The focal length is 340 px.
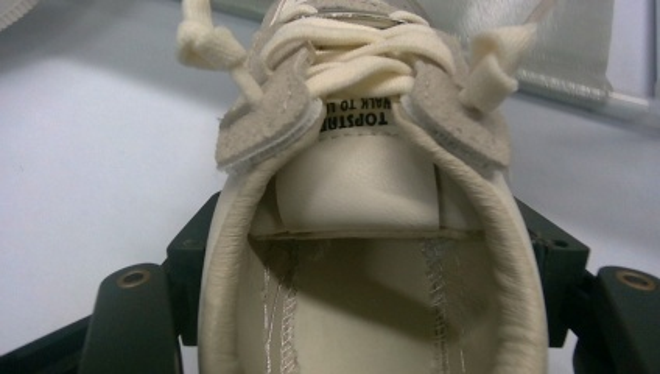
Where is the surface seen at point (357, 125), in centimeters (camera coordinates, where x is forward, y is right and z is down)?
(6.8, 0.6, -1.2)

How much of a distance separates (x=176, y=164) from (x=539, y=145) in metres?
0.164

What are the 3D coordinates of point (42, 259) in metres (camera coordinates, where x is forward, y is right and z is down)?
(0.135, -0.116, 0.029)

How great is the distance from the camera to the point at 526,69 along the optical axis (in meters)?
0.165

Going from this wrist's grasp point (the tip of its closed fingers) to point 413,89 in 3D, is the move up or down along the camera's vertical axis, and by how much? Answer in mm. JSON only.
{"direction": "up", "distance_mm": 25}

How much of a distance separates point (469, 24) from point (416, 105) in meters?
0.157

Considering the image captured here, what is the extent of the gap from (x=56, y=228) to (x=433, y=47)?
0.161 m

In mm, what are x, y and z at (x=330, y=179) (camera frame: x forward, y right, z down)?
(67, 0, -1)

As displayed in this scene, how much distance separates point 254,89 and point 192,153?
0.332 feet

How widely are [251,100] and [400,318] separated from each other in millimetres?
60

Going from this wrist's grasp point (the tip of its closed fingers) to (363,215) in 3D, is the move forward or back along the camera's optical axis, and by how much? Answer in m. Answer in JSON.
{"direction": "back", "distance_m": 0.046}

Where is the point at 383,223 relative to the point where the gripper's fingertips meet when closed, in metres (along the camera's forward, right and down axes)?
(-0.046, 0.002, 0.001)

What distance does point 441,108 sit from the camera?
6.3 cm

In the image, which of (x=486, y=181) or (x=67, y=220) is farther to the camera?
(x=67, y=220)

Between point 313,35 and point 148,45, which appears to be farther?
point 148,45

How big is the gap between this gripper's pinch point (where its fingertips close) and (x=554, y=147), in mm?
103

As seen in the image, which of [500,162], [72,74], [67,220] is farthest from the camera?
[72,74]

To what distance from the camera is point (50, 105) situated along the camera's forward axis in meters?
0.172

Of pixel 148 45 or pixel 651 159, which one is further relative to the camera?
pixel 148 45

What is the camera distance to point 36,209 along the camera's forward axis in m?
0.145

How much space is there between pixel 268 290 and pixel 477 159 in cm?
5.2

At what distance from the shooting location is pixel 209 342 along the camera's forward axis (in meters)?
0.061

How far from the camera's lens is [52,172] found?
154 millimetres

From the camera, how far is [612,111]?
0.505 ft

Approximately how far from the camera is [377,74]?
0.069 meters

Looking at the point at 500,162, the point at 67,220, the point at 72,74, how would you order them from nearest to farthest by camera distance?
the point at 500,162
the point at 67,220
the point at 72,74

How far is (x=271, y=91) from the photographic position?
68 mm
